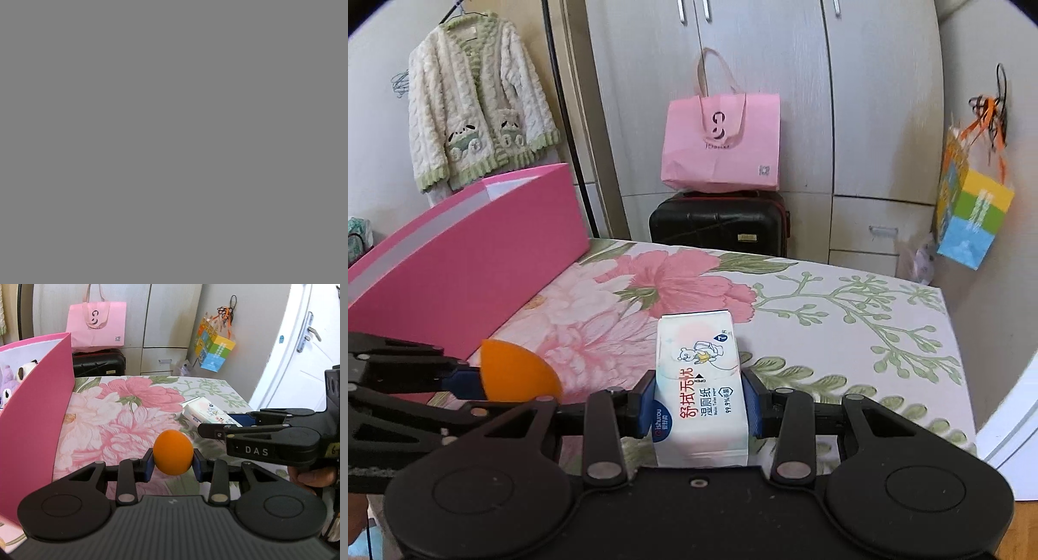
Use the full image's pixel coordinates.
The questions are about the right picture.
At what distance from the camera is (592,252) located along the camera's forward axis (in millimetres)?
364

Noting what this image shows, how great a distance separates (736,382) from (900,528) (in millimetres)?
98

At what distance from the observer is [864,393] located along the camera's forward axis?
0.17 m

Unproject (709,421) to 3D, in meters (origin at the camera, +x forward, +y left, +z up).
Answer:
(0.119, -0.004, -0.045)

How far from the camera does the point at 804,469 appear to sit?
58mm

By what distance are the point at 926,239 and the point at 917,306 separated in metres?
0.78

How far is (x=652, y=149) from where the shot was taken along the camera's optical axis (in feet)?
3.04

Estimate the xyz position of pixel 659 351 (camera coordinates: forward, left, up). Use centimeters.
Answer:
(14.7, 1.8, -2.2)

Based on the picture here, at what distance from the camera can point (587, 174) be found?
1.16 metres

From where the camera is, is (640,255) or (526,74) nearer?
(640,255)

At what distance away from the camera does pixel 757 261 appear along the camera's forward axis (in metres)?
0.30

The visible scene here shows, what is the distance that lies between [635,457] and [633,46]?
3.414ft

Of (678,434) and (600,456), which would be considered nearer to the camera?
(600,456)

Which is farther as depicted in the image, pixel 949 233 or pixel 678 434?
pixel 949 233

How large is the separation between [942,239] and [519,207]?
0.68m

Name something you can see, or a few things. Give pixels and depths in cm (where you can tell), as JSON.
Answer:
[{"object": "black suitcase", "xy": [719, 223], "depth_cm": 77.7}, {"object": "ball", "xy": [516, 372], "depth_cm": 13.4}, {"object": "cardigan", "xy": [473, 107], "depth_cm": 70.3}, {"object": "pink paper bag", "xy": [721, 141], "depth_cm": 74.7}, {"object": "colourful gift bag", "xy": [973, 214]}, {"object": "floral sheet", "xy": [822, 310], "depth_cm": 23.9}]

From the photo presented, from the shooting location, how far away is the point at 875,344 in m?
0.20

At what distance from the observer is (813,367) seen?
19.5 centimetres
